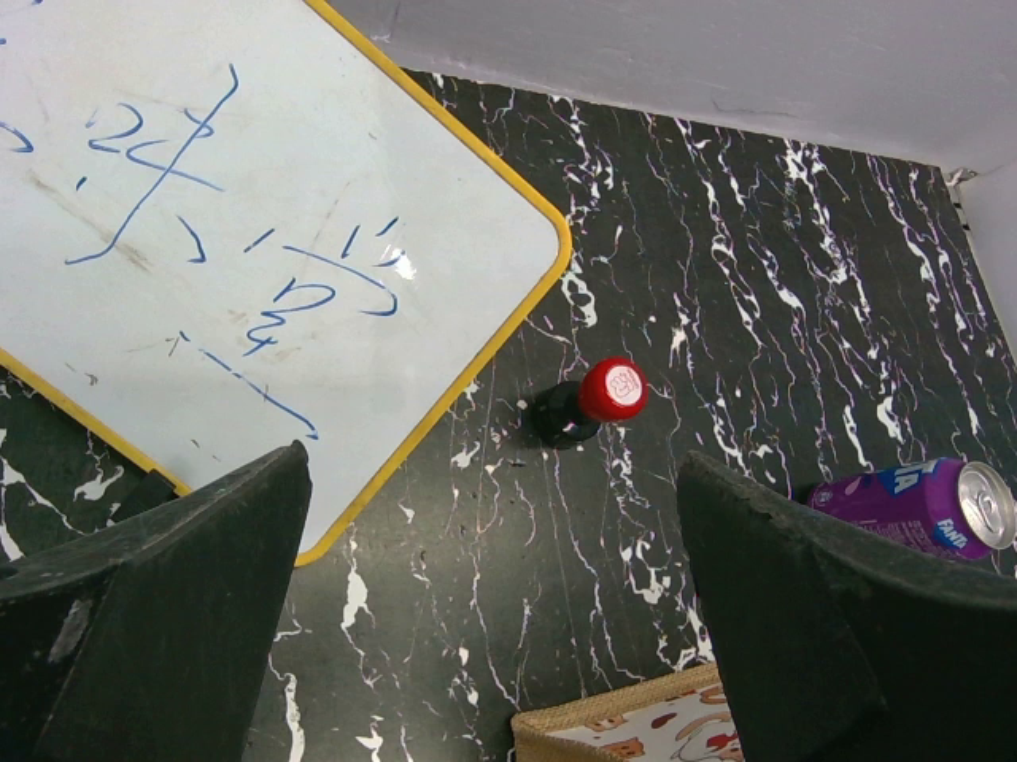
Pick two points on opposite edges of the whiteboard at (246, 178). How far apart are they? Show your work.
True size ≈ 21.1 cm
Opposite edges: (57, 405), (365, 38)
Size in the image = √((365 − 57)² + (405 − 38)²) = 479 px
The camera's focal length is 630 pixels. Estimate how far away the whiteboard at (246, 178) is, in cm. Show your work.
Distance = focal length × true size ÷ size in the image = 630 × 21.1 ÷ 479 = 27.8 cm
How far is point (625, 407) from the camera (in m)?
0.34
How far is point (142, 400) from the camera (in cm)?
27.8
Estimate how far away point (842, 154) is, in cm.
64.2
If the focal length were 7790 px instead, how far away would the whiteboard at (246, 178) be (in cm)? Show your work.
Distance = focal length × true size ÷ size in the image = 7790 × 21.1 ÷ 479 = 343.2 cm
